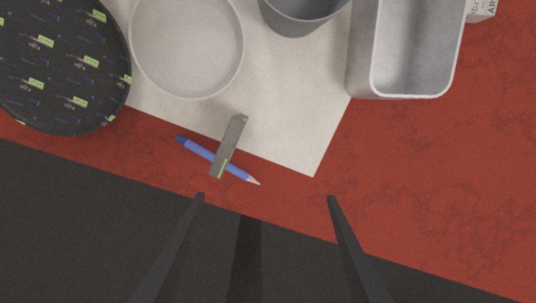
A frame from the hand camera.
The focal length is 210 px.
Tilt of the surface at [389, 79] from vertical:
90 deg
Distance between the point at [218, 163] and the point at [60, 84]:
10.2 inches
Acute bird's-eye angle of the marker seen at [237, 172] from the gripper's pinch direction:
30 deg
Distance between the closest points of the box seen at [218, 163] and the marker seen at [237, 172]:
0.3 inches
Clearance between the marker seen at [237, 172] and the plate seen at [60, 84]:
3.0 inches
